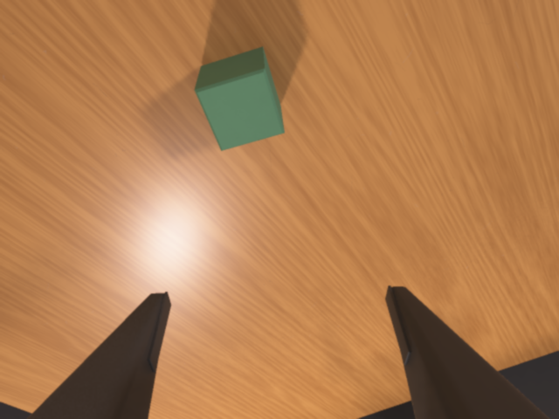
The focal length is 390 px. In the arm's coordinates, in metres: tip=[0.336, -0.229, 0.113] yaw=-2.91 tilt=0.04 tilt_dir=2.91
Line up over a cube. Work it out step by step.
Cube: pixel (240, 99)
Going straight down, the gripper lands at: (265, 114)
Offset right in the image ≈ -0.012 m
Offset up in the image ≈ 0.009 m
Image right, in the arm's axes = (cos(yaw), sin(yaw)) = (cos(-2.91), sin(-2.91)) = (-0.973, -0.230)
Image up, in the arm's axes = (-sin(yaw), cos(yaw)) = (0.230, -0.973)
Move = offset right · image right + offset up · image up = -0.012 · (-0.973, -0.230) + 0.009 · (0.230, -0.973) = (0.014, -0.006) m
New position = tip + move = (0.336, -0.229) + (0.014, -0.006) = (0.350, -0.235) m
Length of the move = √(0.014² + (-0.006)²) = 0.015 m
Lined up already (within 0.02 m)? 0.015 < 0.02, so yes
